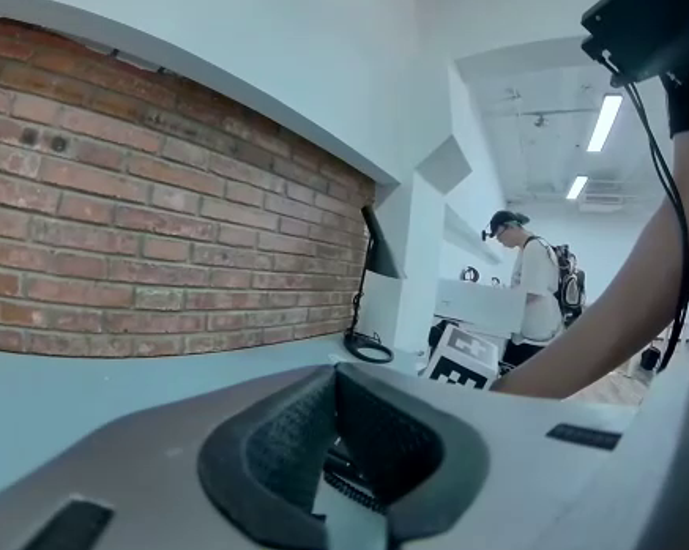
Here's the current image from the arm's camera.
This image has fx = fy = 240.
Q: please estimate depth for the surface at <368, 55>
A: roughly 67.9 cm
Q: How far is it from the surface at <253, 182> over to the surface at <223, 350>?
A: roughly 48.5 cm
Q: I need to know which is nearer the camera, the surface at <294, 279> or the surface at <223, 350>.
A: the surface at <223, 350>
